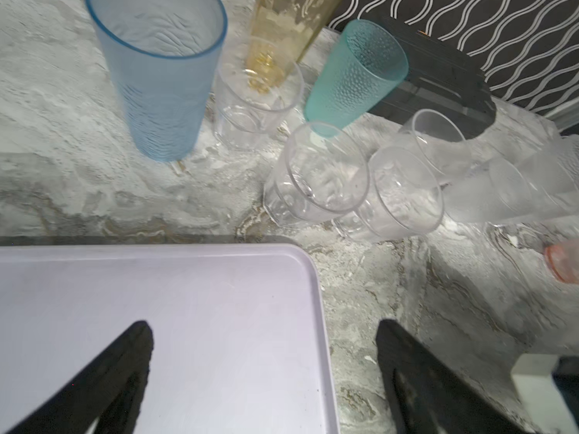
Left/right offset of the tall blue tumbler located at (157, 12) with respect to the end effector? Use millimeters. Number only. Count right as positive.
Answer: -83
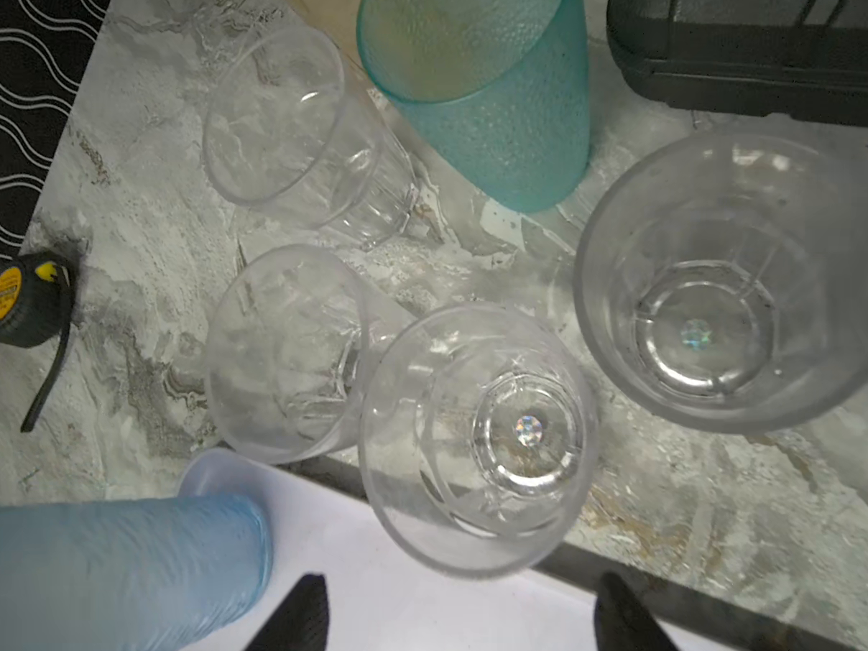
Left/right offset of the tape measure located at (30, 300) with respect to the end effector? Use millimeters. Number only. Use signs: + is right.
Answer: -336
